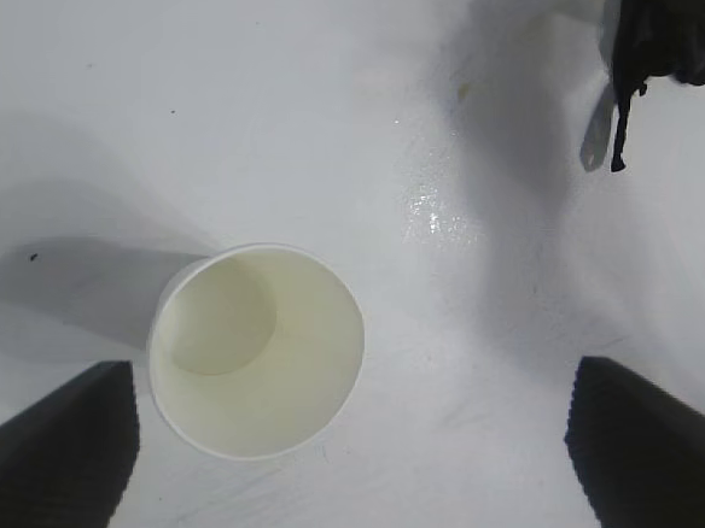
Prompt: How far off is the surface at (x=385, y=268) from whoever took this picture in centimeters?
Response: It's roughly 30.3 cm from the lens.

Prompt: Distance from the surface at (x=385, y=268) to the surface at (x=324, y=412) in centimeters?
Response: 10.5 cm

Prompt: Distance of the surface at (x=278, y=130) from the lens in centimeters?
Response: The surface at (x=278, y=130) sits about 27.6 cm away.

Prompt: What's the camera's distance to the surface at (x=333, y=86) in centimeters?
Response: I'd say 28.5 cm.

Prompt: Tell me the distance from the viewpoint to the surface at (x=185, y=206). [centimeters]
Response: 26.2 cm from the camera.

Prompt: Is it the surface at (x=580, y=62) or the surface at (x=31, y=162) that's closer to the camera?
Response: Looks like the surface at (x=31, y=162).

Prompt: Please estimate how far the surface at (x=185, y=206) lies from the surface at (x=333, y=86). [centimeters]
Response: Somewhere around 8.7 cm.

